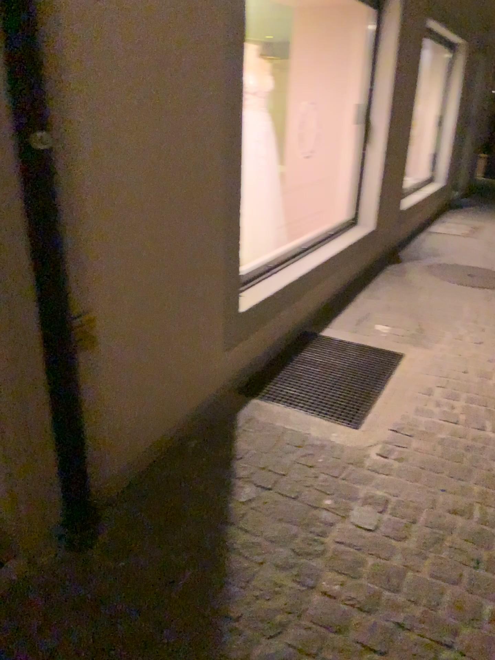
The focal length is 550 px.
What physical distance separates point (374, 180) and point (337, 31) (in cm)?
119

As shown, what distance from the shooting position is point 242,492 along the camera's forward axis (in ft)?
6.69

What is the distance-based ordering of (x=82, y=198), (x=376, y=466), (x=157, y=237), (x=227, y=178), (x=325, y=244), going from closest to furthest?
1. (x=82, y=198)
2. (x=157, y=237)
3. (x=376, y=466)
4. (x=227, y=178)
5. (x=325, y=244)

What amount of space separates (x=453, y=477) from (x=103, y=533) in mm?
1337

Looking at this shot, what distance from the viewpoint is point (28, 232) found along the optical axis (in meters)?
1.35

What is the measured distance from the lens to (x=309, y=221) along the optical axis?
4.18 m

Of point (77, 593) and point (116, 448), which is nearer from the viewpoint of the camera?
point (77, 593)

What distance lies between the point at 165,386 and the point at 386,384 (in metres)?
1.23

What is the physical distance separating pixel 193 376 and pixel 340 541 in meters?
0.99

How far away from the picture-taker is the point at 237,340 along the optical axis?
289cm

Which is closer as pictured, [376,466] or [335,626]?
[335,626]

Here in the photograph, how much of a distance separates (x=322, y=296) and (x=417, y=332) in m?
0.73

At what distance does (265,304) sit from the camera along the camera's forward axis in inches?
123

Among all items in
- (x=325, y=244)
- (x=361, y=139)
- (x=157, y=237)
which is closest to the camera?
(x=157, y=237)

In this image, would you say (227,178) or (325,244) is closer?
(227,178)

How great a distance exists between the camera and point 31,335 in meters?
1.46

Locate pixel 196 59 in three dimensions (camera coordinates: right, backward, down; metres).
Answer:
(-0.19, -2.04, -0.98)

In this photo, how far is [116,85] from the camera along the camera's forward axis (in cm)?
167

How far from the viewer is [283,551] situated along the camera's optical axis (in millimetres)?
1777

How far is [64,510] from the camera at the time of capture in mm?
1699

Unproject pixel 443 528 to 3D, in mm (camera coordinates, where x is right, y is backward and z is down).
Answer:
(680, -1886, 710)

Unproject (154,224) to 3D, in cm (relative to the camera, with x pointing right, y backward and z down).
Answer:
(-34, -199, -36)

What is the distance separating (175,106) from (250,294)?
123 cm
